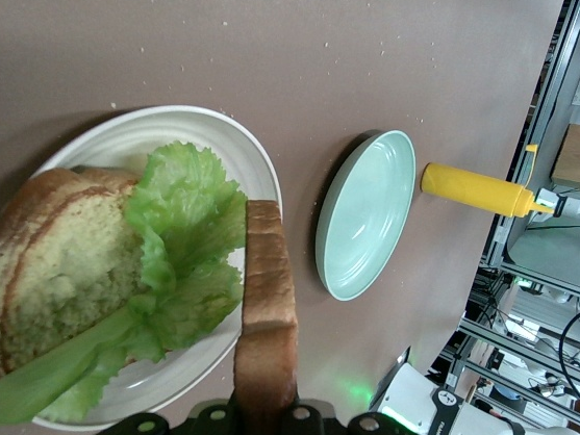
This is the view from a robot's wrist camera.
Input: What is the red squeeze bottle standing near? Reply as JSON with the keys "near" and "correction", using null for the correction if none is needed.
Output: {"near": "a pale blue-green dish", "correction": "The squeeze bottle is yellow, not red."}
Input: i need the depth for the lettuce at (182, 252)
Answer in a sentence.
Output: Measured from the camera, the lettuce at (182, 252) is 21.4 centimeters away.
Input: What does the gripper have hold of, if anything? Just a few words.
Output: A slice of bread
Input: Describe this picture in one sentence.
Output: A gripper holds a slice of bread beside a white plate with bread and green lettuce on it, with an empty pale blue-green dish and a yellow squeeze bottle further along the table.
